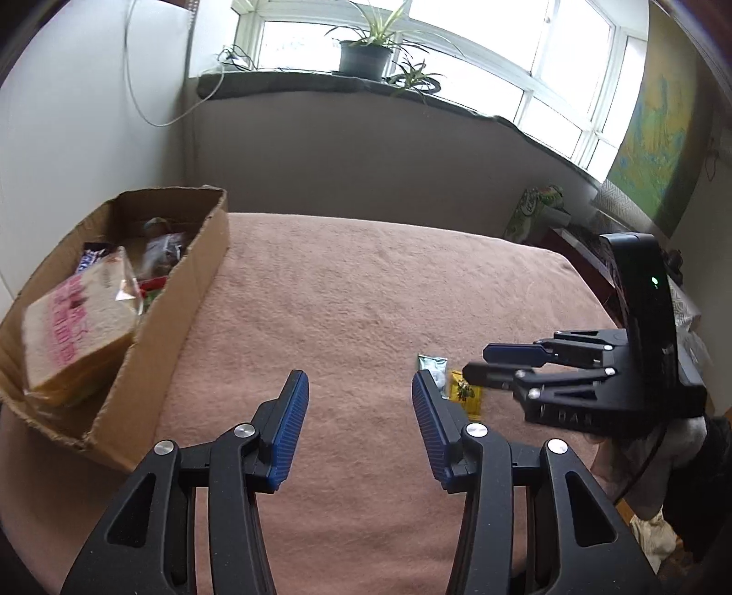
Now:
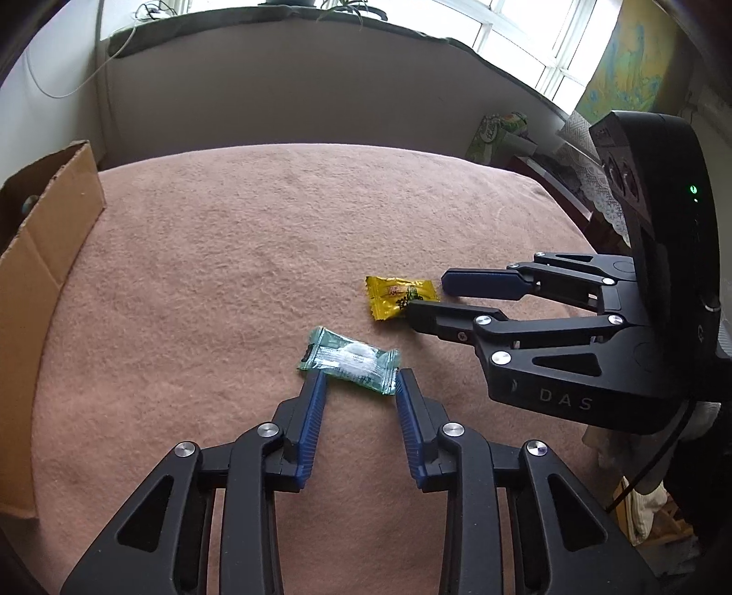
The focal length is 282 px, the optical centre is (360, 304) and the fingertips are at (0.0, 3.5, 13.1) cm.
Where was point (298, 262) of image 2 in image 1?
[394, 317]
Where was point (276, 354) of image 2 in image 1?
[383, 372]
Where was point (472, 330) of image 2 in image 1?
[513, 381]
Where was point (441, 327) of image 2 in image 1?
[490, 381]
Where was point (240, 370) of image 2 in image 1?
[360, 379]
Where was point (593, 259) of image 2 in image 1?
[598, 333]
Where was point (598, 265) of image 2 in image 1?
[602, 337]
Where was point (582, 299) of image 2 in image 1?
[588, 362]
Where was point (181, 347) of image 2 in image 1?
[318, 361]
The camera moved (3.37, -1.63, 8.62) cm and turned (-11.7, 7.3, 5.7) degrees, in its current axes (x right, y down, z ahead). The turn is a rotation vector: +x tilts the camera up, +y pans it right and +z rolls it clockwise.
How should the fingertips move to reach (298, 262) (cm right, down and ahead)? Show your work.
Same point in image 1: (394, 317)
Lens distortion: small
Corrected for the turn = (394, 317) rotated by (11.7, -7.3, -5.7) degrees = (356, 257)
Disparity in x = 356 - 298 = 58 px
Pixels from centre = 356 - 360 = -4 px
Depth = (focal length * move right - pixels from centre * move ahead) / disparity = (282 * 3.37 - (-4) * 8.62) / 58 = (950.34 - (-34.48)) / 58 = 984.82 / 58 = 17.0 cm
Right of the camera = (x - centre x) * depth / focal length = (298 - 360) * 17.0 / 282 = -3.7 cm
Down from the camera = (y - centre y) * depth / focal length = (262 - 304) * 17.0 / 282 = -2.5 cm
From the fingertips = (right, down, depth) - fingertips = (-3.7, -2.5, 17.0) - (0.0, 3.5, 13.1) = (-3.7, -6.0, 3.9) cm
Between the fingers? no
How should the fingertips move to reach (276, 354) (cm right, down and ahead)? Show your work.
Same point in image 1: (383, 372)
Lens distortion: too large to triangulate
Depth by eye ~ 12.9 cm
Right of the camera ~ -4.0 cm
Down from the camera ~ 2.4 cm
From the fingertips = (right, down, depth) - fingertips = (-4.0, 2.4, 12.9) - (0.0, 3.5, 13.1) = (-4.0, -1.1, -0.2) cm
Between the fingers? maybe
